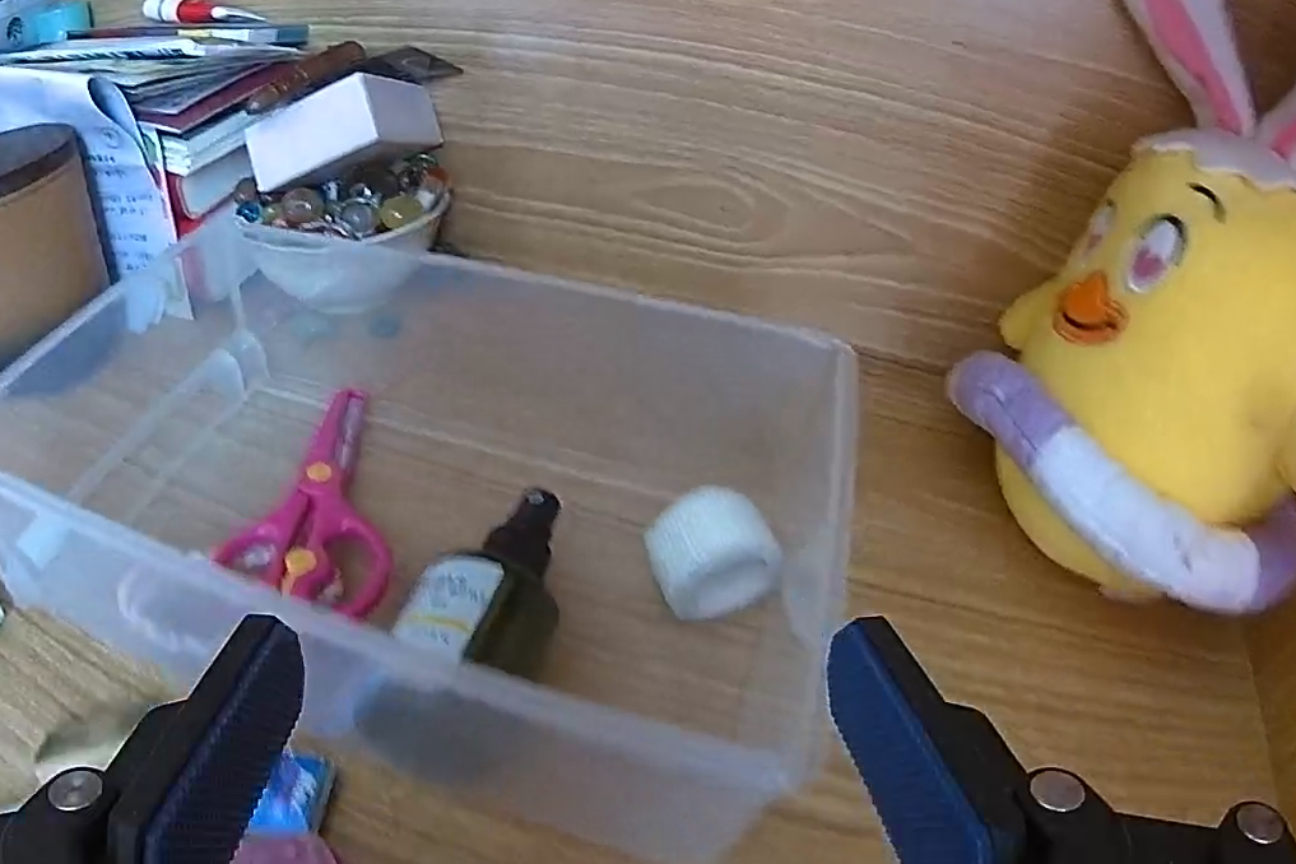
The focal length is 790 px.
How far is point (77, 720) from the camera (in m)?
0.202
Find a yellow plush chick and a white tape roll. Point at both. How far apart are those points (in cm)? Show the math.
Yellow plush chick: pixel (1174, 389), depth ≈ 19.0 cm
White tape roll: pixel (714, 556), depth ≈ 22.8 cm
Difference in the image plane ≈ 15.4 cm
Depth difference = 22.8 − 19.0 = 3.8 cm
Distance = √(difference in the image plane² + depth difference²) = √(15.4² + 3.8²) = 15.9 cm
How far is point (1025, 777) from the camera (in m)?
0.069
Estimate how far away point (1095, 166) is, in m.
0.285
